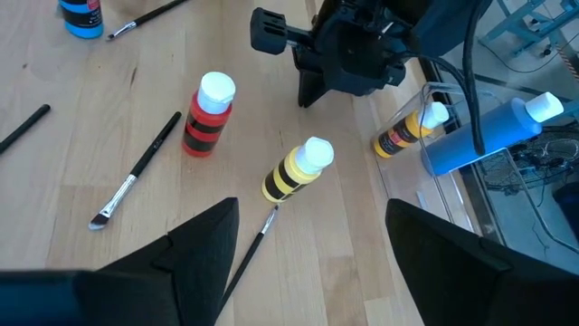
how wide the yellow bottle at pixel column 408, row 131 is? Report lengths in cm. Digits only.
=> 3.2
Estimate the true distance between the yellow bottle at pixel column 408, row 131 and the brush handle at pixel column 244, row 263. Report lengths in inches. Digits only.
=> 9.6
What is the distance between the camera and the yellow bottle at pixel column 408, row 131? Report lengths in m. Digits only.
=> 0.360
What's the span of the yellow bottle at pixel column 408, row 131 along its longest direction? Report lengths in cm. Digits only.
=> 10.3
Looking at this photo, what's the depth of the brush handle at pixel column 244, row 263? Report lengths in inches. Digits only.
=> 10.8
